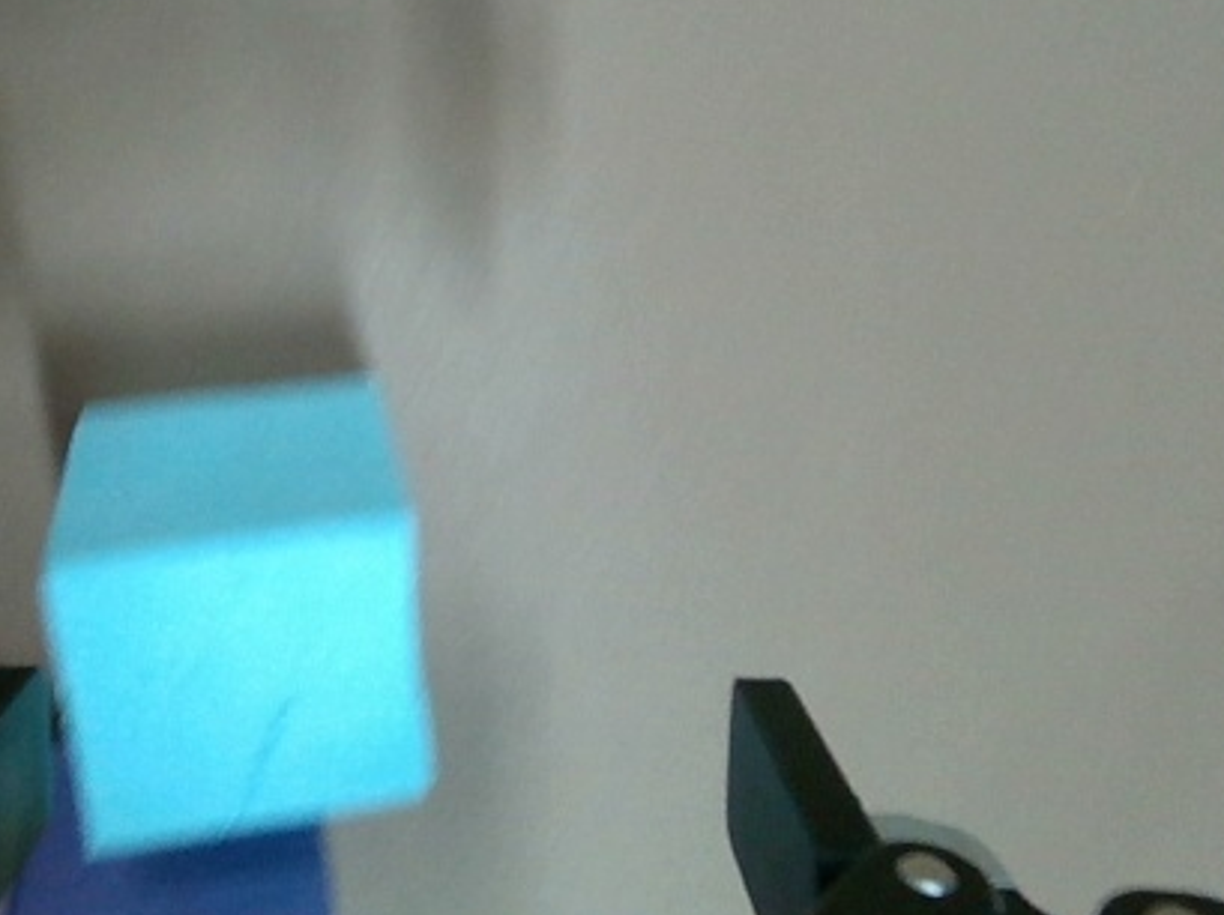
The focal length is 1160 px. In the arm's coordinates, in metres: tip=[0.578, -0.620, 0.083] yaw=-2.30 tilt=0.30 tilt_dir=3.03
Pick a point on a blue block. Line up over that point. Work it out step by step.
Blue block: pixel (231, 539)
Going straight down, the gripper lands at: (377, 659)
Offset right in the image ~ -0.021 m
Offset up in the image ~ 0.023 m
Image right, in the arm's axes = (cos(yaw), sin(yaw)) = (cos(-2.30), sin(-2.30)) = (-0.666, -0.746)
Image up, in the arm's axes = (-sin(yaw), cos(yaw)) = (0.746, -0.666)
Move = offset right * image right + offset up * image up = -0.021 * (-0.666, -0.746) + 0.023 * (0.746, -0.666) = (0.031, 0.000) m
Target = tip + move = (0.578, -0.620) + (0.031, 0.000) = (0.609, -0.620) m
Length of the move = sqrt(0.031**2 + 0.000**2) = 0.031 m
Lined up already (within 0.02 m)? 0.031 >= 0.02, so no
